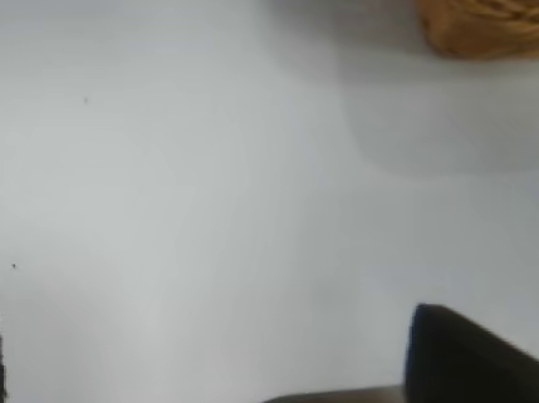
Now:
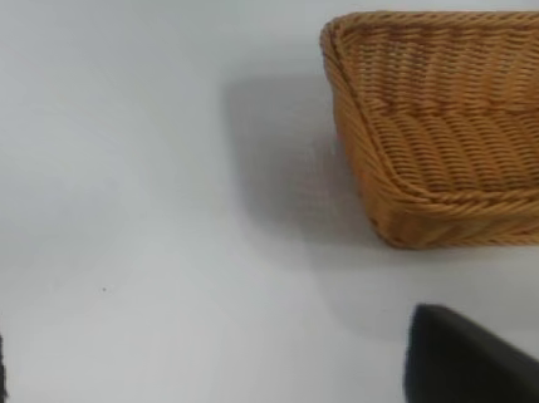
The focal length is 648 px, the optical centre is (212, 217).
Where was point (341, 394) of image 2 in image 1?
[359, 236]
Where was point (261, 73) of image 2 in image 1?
out of view
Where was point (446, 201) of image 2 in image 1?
[533, 17]
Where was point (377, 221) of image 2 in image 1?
[430, 24]
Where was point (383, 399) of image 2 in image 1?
[406, 243]
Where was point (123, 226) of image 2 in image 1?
[111, 15]
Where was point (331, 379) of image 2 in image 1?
[349, 219]
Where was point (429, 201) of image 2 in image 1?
[510, 17]
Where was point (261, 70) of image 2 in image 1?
out of view
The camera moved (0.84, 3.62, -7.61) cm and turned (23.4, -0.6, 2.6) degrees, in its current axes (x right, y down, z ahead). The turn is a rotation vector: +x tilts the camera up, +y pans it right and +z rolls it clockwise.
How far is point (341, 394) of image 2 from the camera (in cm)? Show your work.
Same point in image 1: (359, 236)
Lens distortion: small
Corrected for the turn = (359, 236) rotated by (-23.4, 0.6, -2.6) degrees = (389, 513)
Disparity in y = 513 − 394 = 119 px
Pixels from centre = 513 − 217 = 296 px
Depth = (focal length × move down − pixels from centre × move ahead) / disparity = (648 × 3.62 − 296 × (-7.61)) / 119 = (2345.76 − (-2252.56)) / 119 = 4598.32 / 119 = 38.6 cm
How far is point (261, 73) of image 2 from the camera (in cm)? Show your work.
Same point in image 1: out of view, so can't triangulate
Depth by eye ≈ 56.9 cm
